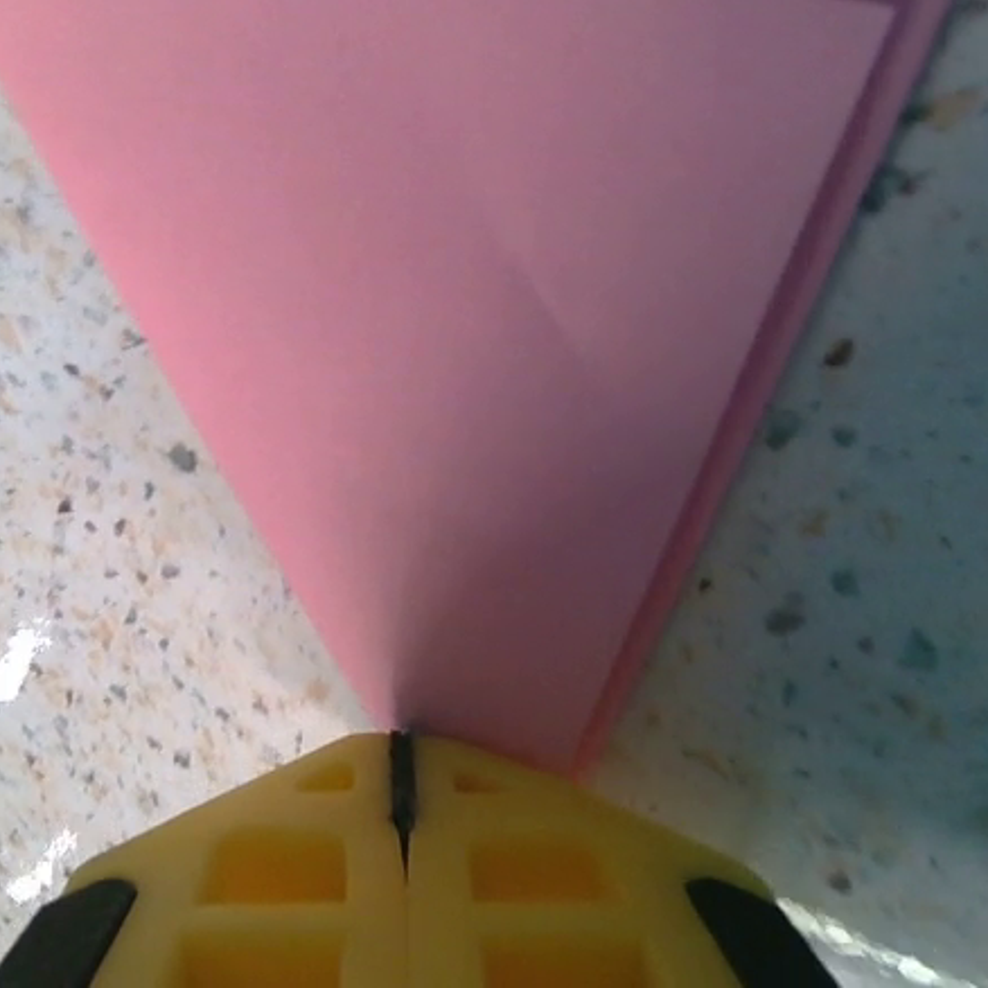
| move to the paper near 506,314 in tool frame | 8mm right; 50mm up; 2mm forward. |
